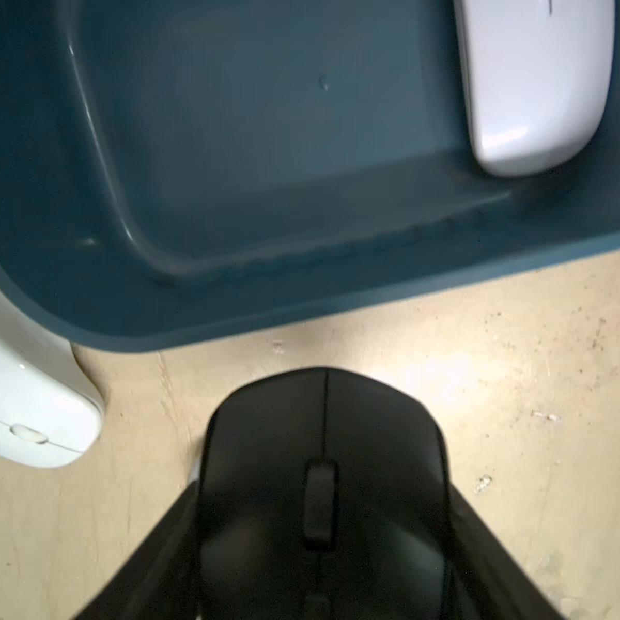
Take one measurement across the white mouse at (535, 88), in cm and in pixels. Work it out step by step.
Real size ≈ 5.2 cm
Edges: (464, 88), (608, 88)
Apparent size = 608 - 464 = 144 px
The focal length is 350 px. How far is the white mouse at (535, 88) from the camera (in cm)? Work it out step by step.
Distance from the camera = focal length * real size / apparent size = 350 * 5.2 / 144 = 12.6 cm
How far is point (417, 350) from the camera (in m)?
0.179
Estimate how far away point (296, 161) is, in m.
0.155
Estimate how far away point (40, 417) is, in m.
0.157
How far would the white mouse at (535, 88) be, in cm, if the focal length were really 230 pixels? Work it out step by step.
Distance from the camera = focal length * real size / apparent size = 230 * 5.2 / 144 = 8.3 cm
